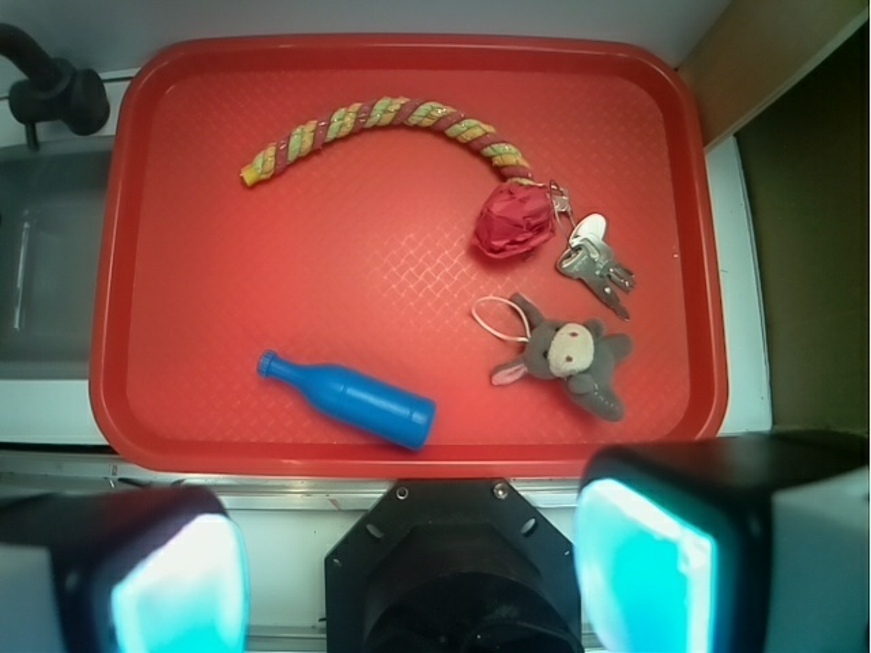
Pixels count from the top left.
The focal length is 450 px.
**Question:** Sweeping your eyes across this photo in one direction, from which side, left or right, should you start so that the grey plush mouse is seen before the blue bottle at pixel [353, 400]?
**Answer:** right

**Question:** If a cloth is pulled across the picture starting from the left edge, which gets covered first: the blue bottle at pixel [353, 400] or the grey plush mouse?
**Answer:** the blue bottle

